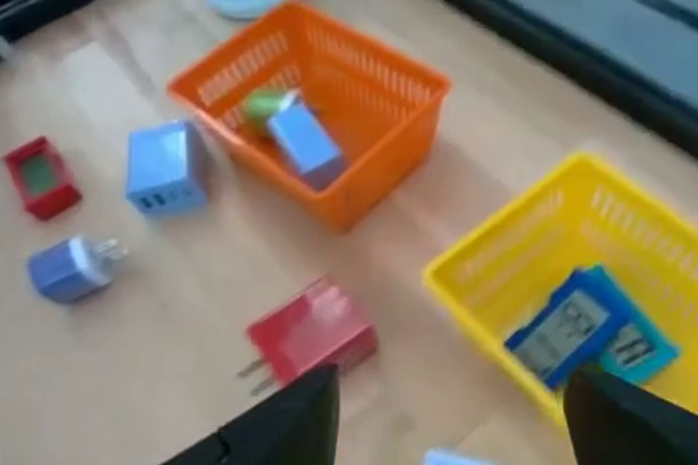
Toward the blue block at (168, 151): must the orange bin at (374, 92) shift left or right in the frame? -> Left
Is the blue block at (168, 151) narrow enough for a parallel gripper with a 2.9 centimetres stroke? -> No
